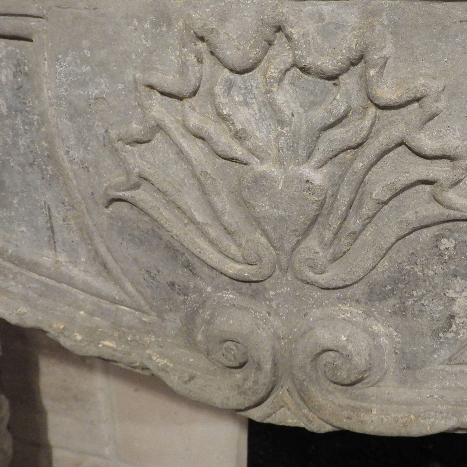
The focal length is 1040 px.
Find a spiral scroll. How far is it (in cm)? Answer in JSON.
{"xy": [339, 361], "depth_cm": 91.1}
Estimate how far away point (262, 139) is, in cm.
86.2
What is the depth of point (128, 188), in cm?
91.6
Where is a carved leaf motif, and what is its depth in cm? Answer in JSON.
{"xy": [289, 162], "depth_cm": 86.1}
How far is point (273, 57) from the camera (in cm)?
83.7
